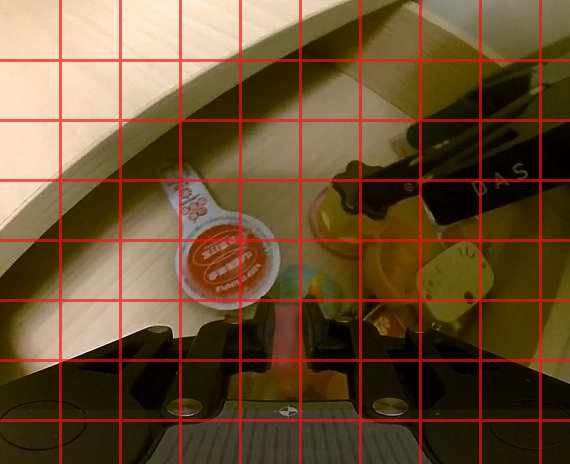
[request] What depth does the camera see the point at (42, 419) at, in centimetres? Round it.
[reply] 5 cm
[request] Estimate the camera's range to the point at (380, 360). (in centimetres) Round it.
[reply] 8 cm
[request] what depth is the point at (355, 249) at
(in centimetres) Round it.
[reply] 21 cm
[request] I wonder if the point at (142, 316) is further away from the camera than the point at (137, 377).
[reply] yes
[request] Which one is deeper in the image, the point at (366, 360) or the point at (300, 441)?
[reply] the point at (366, 360)
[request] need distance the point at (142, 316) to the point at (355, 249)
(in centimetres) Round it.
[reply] 14 cm
